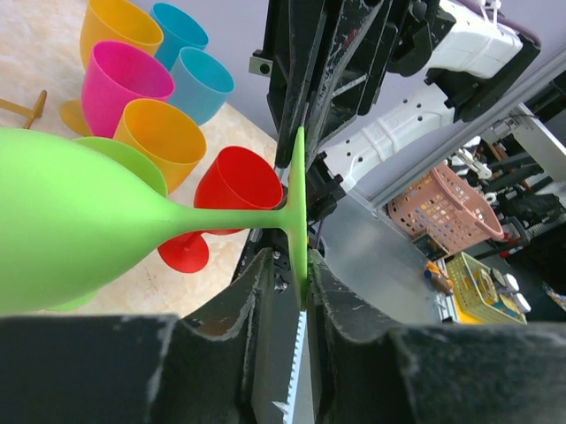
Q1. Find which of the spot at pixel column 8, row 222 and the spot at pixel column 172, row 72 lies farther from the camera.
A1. spot at pixel column 172, row 72

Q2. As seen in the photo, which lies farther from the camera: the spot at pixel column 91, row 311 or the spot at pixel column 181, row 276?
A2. spot at pixel column 181, row 276

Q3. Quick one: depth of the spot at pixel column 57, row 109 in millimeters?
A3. 467

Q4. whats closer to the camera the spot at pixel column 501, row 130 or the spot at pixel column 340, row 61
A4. spot at pixel column 340, row 61

